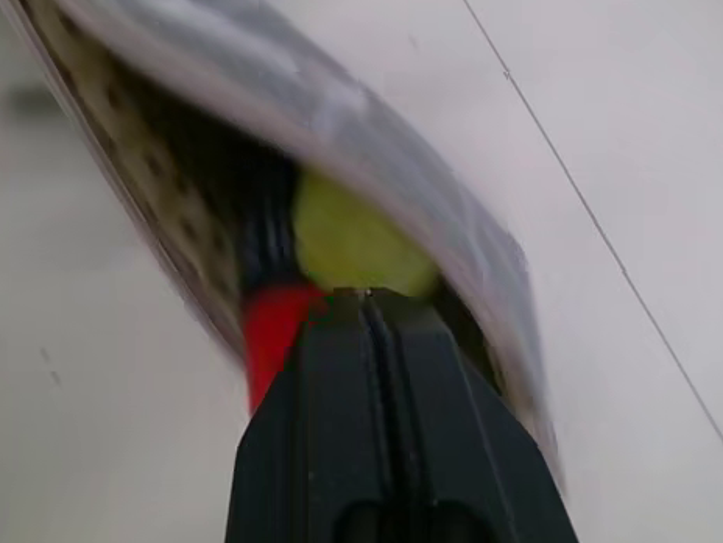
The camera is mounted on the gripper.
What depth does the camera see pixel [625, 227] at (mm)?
287 millimeters
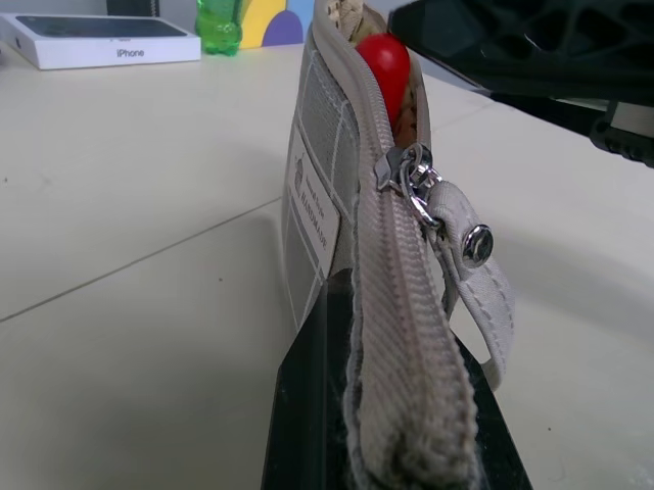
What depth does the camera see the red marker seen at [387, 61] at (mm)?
95 millimeters
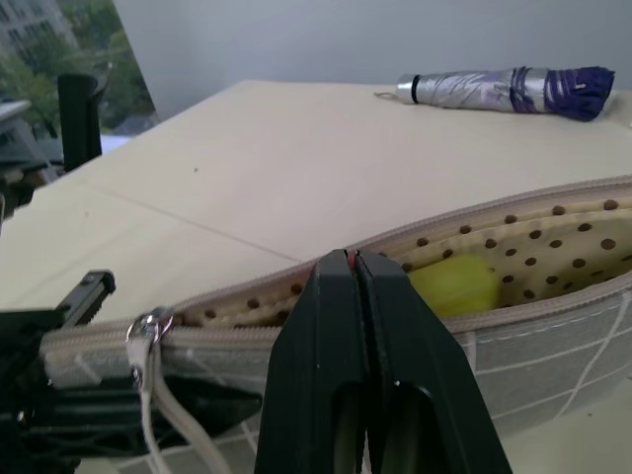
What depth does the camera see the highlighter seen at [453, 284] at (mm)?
120 millimeters
